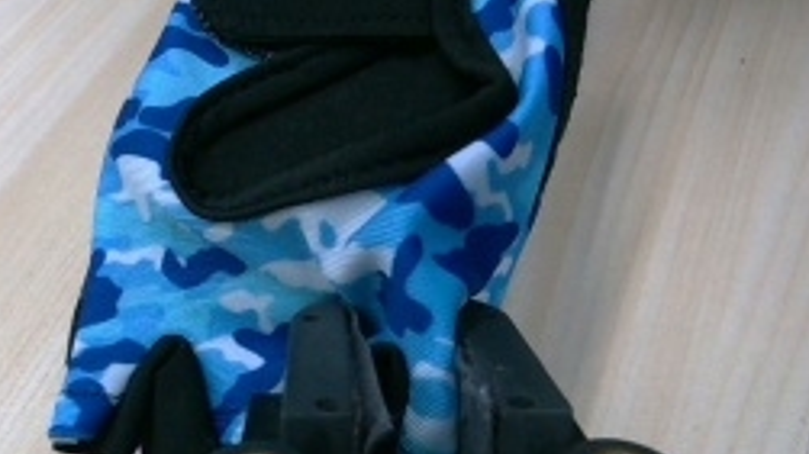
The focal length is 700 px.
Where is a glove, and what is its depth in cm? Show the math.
Pixel: (336, 136)
Edges: (112, 131), (512, 257)
Span in pixels = √((512 − 112)² + (257 − 131)²) = 419 px
Actual span ≈ 5.9 cm
Distance from the camera = focal length × actual span / span in pixels = 700 × 5.9 / 419 = 9.9 cm
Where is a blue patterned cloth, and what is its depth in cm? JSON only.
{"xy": [407, 249], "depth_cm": 8.5}
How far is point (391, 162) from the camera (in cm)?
8.8
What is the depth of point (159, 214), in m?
0.10
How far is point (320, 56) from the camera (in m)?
0.10
